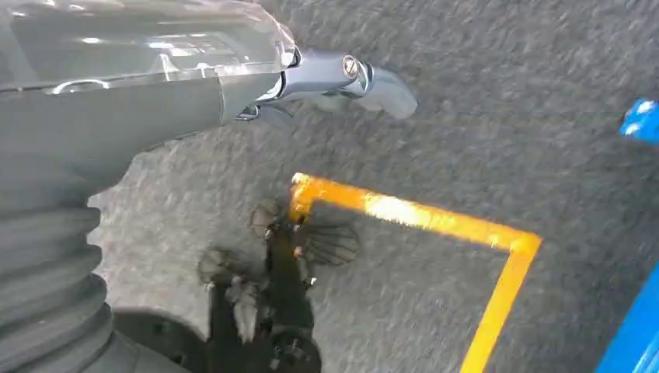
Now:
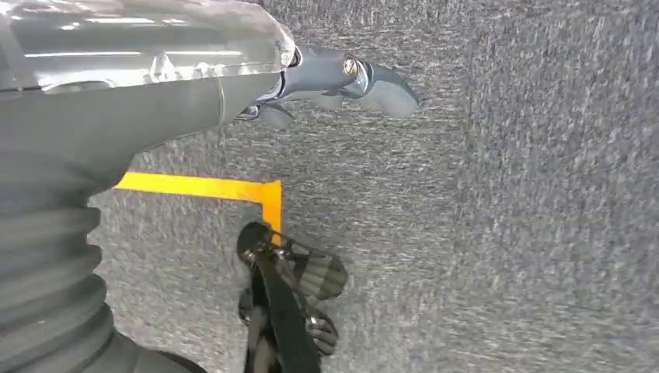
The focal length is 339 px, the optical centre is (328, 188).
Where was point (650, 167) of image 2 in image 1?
[570, 131]
